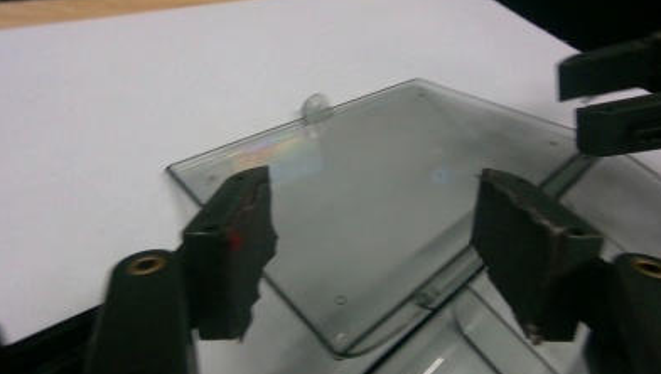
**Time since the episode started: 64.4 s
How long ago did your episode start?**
64.4 seconds ago

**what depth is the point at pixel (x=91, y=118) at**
Roughly 7.6 inches

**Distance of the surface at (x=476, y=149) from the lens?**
Roughly 9.2 inches

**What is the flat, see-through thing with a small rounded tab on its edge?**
It looks like a clear plastic lid or panel, perhaps part of a hinged case.

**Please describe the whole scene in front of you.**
My black gripper fingers reach in from the sides and lower edge of the view. Between and beyond them, a flat transparent panel with a small rounded tab rests on a white surface, joined or next to another clear section at the lower right. A strip of light brown shows at the top left, and there is a dark area at the top right.

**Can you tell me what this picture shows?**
It shows a clear plastic piece with a small tab on its edge, lying on a white surface between the dark fingers of my gripper.

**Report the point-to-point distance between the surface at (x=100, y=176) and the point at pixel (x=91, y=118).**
Roughly 1.6 inches

